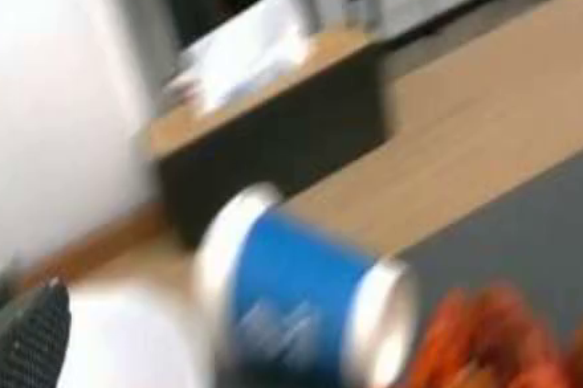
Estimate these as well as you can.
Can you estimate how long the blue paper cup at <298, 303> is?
5.4 inches

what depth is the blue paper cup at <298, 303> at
14.7 inches

